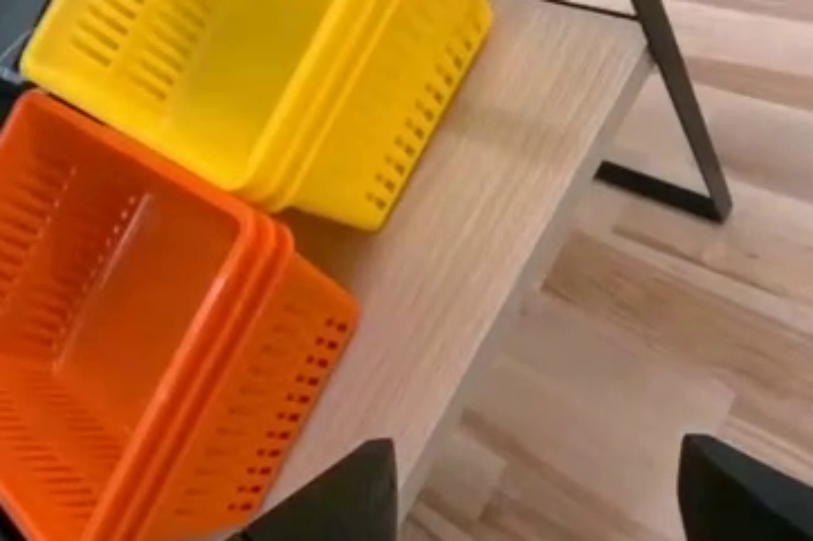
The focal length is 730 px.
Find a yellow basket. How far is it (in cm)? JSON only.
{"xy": [270, 52], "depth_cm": 30.4}
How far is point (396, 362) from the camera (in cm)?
25.3
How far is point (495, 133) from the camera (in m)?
0.257
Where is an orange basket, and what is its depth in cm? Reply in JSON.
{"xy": [126, 328], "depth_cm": 30.5}
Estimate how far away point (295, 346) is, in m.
0.236
